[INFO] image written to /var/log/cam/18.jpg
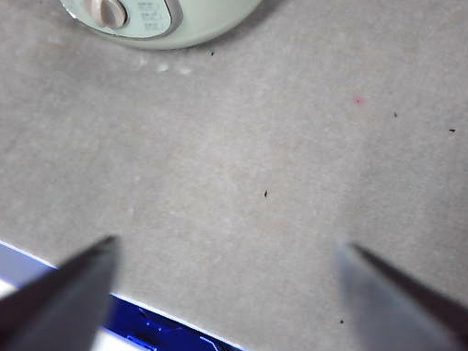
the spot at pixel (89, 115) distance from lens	0.42 m
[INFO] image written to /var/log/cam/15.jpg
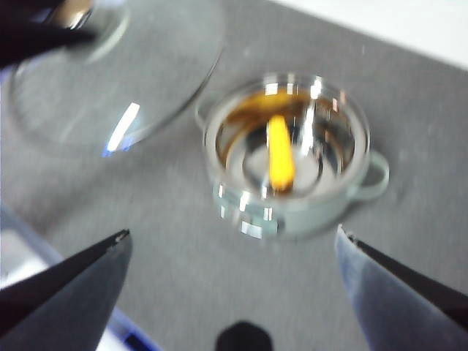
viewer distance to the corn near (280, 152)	0.54 m
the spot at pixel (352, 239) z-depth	0.12 m
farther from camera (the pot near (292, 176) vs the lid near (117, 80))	The lid
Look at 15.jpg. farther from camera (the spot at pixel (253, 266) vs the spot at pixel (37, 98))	The spot at pixel (37, 98)
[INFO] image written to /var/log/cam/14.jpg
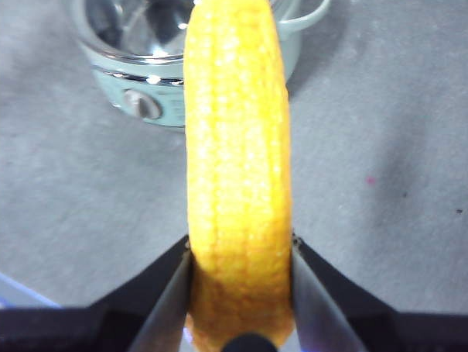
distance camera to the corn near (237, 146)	0.11 m
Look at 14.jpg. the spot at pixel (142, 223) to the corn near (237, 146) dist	0.32 m
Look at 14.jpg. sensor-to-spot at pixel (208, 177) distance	0.11 m
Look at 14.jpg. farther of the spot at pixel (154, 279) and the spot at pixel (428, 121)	The spot at pixel (428, 121)
